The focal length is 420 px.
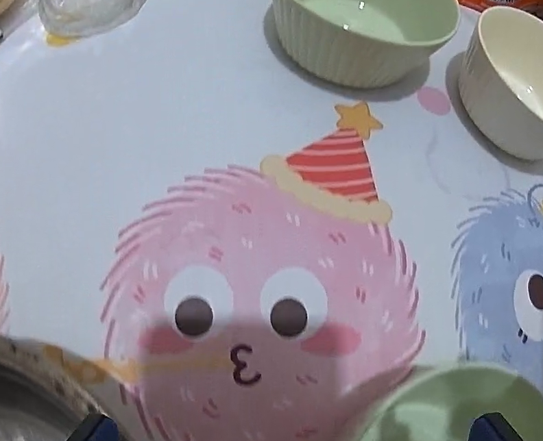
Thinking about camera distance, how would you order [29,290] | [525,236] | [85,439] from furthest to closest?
1. [525,236]
2. [29,290]
3. [85,439]

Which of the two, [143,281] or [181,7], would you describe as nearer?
[143,281]

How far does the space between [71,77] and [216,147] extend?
111 millimetres

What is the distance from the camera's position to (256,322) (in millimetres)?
196

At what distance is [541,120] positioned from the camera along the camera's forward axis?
0.653 ft

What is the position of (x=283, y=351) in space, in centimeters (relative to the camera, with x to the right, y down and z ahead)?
(0.5, 6.2, 19.2)

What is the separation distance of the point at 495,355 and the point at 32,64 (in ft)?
1.119

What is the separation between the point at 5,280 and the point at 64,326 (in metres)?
0.045

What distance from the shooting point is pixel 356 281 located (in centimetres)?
21.0

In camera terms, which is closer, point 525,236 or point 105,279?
point 105,279

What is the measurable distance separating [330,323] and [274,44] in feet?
0.593

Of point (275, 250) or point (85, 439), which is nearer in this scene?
point (85, 439)

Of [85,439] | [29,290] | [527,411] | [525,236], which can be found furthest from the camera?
[525,236]

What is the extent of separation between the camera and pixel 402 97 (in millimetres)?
260

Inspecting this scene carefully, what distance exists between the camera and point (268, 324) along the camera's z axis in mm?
196

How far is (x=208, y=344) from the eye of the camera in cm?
18.9

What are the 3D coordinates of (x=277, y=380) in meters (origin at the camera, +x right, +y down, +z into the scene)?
(0.002, 0.074, 0.187)

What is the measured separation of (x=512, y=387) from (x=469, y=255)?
0.094 metres

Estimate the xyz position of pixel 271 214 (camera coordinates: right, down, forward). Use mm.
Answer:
(0, -3, 217)

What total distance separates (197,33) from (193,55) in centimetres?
2.1

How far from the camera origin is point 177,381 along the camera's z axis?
0.181m

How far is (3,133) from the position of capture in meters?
0.218

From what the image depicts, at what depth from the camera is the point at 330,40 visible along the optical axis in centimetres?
20.9
